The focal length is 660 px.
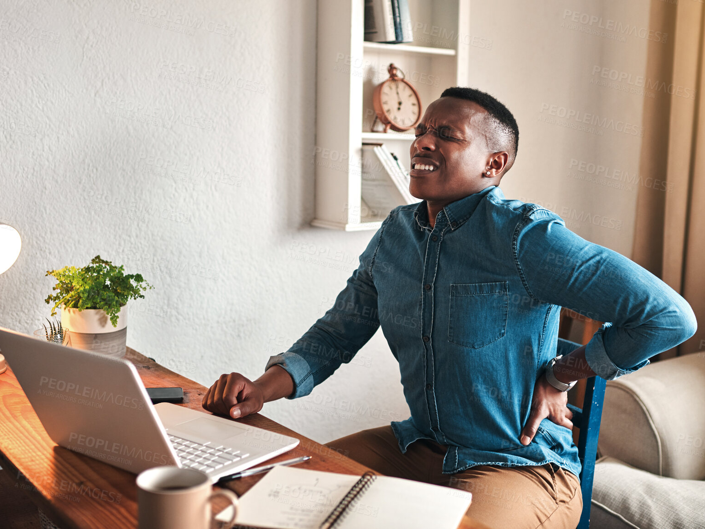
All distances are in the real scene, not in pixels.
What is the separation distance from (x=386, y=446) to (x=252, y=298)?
0.78 metres

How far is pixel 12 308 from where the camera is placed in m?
1.65

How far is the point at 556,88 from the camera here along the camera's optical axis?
2755mm

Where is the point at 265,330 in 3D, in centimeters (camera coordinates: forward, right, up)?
(213, -28, -21)

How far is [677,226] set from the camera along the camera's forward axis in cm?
249

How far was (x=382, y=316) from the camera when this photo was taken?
1.49m

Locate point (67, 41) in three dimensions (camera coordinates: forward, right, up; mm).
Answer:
(1652, -714, 559)

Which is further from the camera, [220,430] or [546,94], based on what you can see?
[546,94]

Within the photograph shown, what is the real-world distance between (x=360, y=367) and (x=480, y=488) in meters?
1.17

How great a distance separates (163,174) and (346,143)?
0.56 meters

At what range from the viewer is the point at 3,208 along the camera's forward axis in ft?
5.28

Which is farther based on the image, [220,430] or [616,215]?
[616,215]

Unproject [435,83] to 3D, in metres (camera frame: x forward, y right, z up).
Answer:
(2.32, 0.29, 0.63)

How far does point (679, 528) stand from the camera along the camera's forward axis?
59.9 inches

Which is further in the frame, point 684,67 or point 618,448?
point 684,67

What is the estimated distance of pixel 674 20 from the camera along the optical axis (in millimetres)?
2559

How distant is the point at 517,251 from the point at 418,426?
47cm

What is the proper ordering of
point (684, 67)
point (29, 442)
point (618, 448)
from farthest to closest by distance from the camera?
point (684, 67), point (618, 448), point (29, 442)

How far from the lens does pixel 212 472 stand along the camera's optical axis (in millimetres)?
921

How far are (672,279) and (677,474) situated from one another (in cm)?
92

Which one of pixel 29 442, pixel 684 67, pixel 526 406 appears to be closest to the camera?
pixel 29 442

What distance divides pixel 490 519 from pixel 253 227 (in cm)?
119

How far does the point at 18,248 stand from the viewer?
1.43 meters
